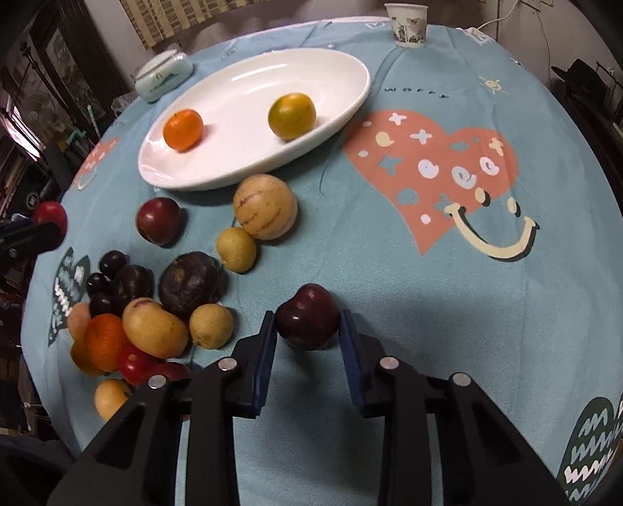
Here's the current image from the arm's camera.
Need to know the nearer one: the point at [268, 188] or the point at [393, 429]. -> the point at [393, 429]
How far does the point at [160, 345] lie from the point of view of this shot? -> 11.4 centimeters
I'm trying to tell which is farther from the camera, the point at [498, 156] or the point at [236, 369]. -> the point at [498, 156]
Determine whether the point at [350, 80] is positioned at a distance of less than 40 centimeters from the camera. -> yes
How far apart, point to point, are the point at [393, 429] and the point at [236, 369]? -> 5.4 centimeters
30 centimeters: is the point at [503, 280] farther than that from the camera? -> no
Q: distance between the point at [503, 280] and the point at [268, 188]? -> 15.4 centimeters
